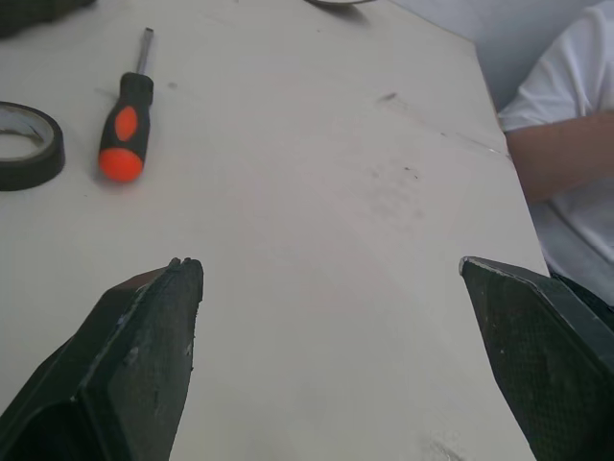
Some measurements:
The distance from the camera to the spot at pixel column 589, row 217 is five hundred sixty-one millimetres.
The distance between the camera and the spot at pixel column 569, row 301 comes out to sixty-eight millimetres.
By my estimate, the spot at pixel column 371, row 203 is two hundred seventy-two millimetres from the camera.
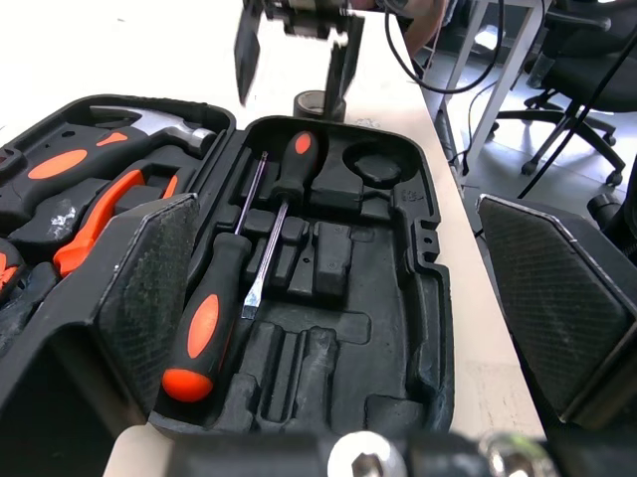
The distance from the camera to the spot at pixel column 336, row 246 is two hundred thirty-two millimetres.
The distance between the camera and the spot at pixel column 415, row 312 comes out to two hundred twelve millimetres.
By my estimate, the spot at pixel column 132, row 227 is seventy-one millimetres from the camera.
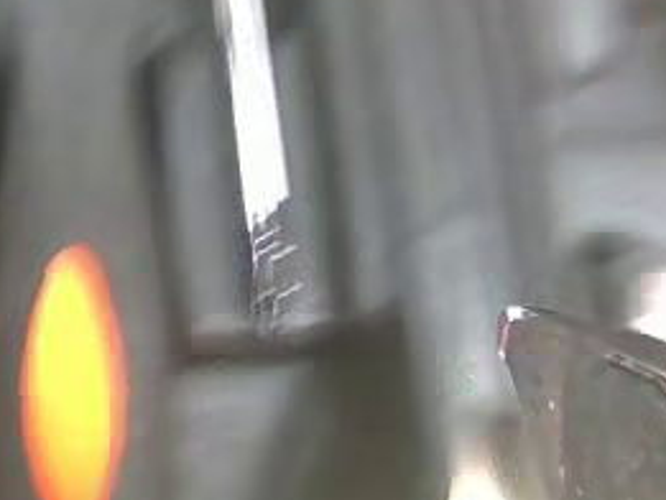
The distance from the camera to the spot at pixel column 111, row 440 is one hundred twenty-five millimetres.
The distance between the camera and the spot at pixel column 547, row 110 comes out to one hundred fifty-one millimetres.
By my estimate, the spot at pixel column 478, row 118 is one hundred forty-five millimetres from the camera.
